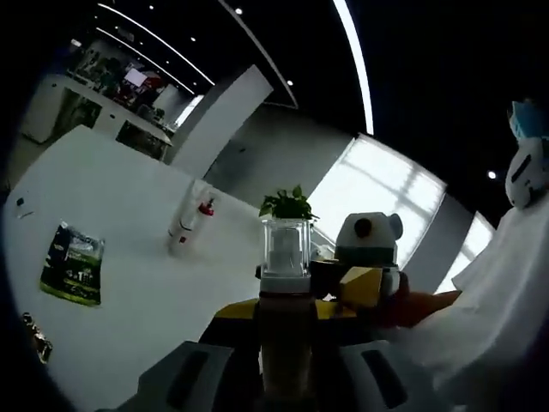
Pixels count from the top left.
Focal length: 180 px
Q1. Estimate, in the real 3D scene, the distance from pixel (417, 246) to pixel (430, 171). In m, please.
A1. 1.14

Q2. Estimate, in the real 3D scene, the distance from pixel (141, 220) to pixel (175, 295). In m, please.
A2. 0.24

Q3. Estimate, in the real 3D scene, the distance from pixel (294, 134) to pixel (325, 151). In m, please.
A3. 0.69

Q4. Check which of pixel (294, 134) and pixel (417, 246) is farther from the camera.
A4. pixel (294, 134)

Q5. Which is closer to where the photo was taken from, pixel (430, 171) or pixel (175, 295)?
A5. pixel (175, 295)

Q6. Distance from camera: which is greater, pixel (141, 220) or pixel (325, 151)?
A6. pixel (325, 151)

